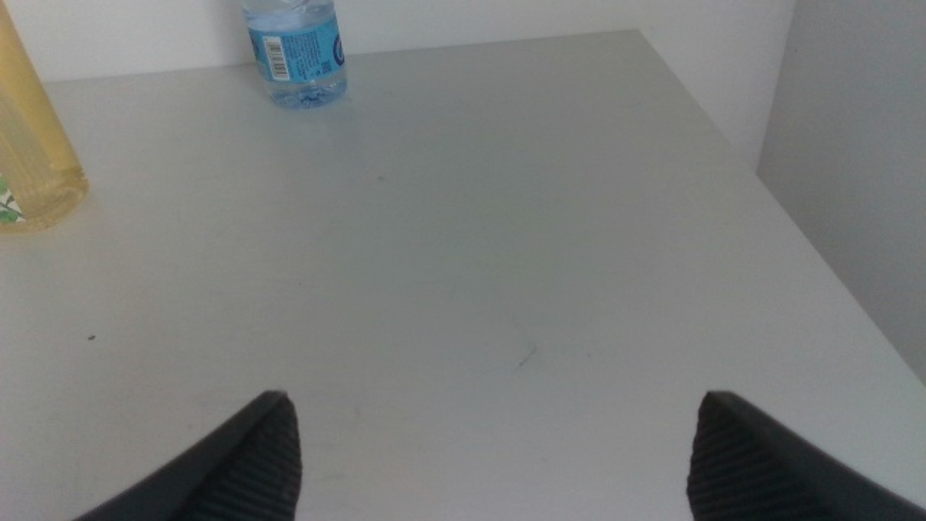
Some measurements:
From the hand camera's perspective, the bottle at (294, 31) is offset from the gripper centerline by 2.4 inches up.
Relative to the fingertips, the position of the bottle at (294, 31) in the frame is higher.
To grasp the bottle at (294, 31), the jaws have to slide left.
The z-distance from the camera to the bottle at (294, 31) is 19.1 inches.
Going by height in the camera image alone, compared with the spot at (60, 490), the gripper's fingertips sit higher.
